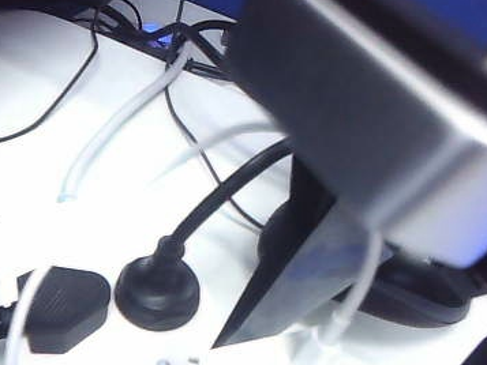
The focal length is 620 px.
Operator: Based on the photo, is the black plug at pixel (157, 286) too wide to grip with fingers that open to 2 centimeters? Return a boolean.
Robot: True
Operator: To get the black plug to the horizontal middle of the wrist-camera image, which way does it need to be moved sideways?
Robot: Right
